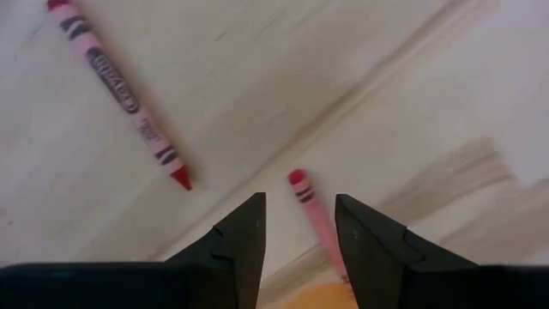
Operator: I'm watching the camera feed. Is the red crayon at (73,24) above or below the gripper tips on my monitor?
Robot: above
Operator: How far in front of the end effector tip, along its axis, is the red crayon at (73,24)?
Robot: about 22 millimetres
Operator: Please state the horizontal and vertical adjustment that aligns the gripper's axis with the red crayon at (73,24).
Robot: left 90 millimetres; up 67 millimetres
